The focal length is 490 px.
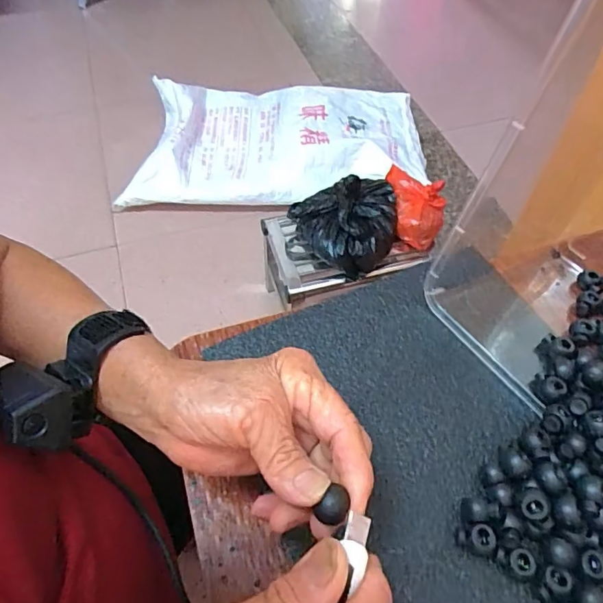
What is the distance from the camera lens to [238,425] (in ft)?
0.745

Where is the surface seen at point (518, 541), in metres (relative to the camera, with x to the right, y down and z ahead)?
(0.122, 0.135, 0.274)

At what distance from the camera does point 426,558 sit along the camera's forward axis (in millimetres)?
280

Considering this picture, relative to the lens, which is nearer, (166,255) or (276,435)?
(276,435)

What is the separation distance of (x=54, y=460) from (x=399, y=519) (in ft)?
0.701

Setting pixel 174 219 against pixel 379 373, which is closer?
pixel 379 373

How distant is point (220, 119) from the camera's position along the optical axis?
4.304ft

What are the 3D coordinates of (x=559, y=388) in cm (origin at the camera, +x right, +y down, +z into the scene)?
(17.1, 5.8, 32.3)

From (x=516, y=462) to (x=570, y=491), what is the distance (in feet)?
0.105

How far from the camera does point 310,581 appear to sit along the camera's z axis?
0.190m

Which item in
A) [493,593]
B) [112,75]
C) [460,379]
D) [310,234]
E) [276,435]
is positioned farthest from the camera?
[112,75]

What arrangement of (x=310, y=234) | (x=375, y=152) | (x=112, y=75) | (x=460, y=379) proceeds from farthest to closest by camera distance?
1. (x=112, y=75)
2. (x=375, y=152)
3. (x=310, y=234)
4. (x=460, y=379)

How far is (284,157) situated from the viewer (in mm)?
1186

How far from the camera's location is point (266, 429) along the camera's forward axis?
0.750 ft

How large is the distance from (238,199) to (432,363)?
0.877 metres

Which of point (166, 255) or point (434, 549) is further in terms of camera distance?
point (166, 255)

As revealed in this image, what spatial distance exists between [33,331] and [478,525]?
29.5 centimetres

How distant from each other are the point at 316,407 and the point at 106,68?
165.8 centimetres

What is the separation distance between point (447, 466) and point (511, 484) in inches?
1.53

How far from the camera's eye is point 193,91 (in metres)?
1.361

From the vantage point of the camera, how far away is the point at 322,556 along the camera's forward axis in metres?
0.194

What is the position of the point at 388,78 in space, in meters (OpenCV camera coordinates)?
(0.280, -0.721, 1.573)

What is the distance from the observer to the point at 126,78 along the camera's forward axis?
4.996ft
